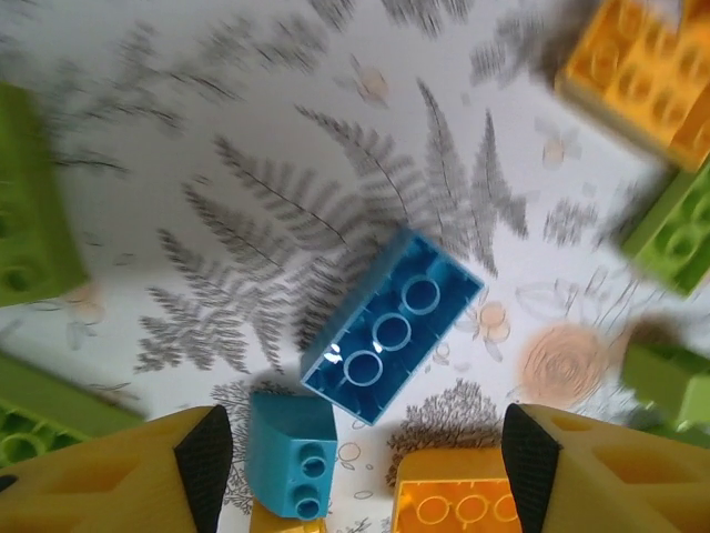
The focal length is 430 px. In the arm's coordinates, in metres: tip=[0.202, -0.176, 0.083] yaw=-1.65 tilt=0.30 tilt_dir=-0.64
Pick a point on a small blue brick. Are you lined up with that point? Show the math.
Small blue brick: at (413, 293)
Spot straight below the gripper: (339, 335)
Gap right in the picture ≈ 0.026 m
Gap up in the picture ≈ 0.013 m
Picture right, in the arm's axes = (cos(yaw), sin(yaw)) = (cos(-1.65), sin(-1.65)) = (-0.079, -0.997)
Picture up, in the arm's axes = (-sin(yaw), cos(yaw)) = (0.997, -0.079)
Move = gap right * picture right + gap up * picture up = 0.026 * (-0.079, -0.997) + 0.013 * (0.997, -0.079) = (0.011, -0.027) m
New position = tip + move = (0.202, -0.176) + (0.011, -0.027) = (0.213, -0.203) m
Length of the move = sqrt(0.011^2 + (-0.027)^2) = 0.029 m
Lined up (within 0.02 m)? 0.029 >= 0.02, so no
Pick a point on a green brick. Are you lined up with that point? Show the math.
Green brick: at (669, 244)
Spot straight below the gripper: (339, 335)
Gap right in the picture ≈ 0.130 m
Gap up in the picture ≈ 0.025 m
Picture right, in the arm's axes = (cos(yaw), sin(yaw)) = (cos(-1.65), sin(-1.65)) = (-0.079, -0.997)
Picture up, in the arm's axes = (-sin(yaw), cos(yaw)) = (0.997, -0.079)
Move = gap right * picture right + gap up * picture up = 0.130 * (-0.079, -0.997) + 0.025 * (0.997, -0.079) = (0.015, -0.132) m
New position = tip + move = (0.202, -0.176) + (0.015, -0.132) = (0.217, -0.308) m
Length of the move = sqrt(0.015^2 + (-0.132)^2) = 0.133 m
Lined up (within 0.02 m)? 0.133 >= 0.02, so no
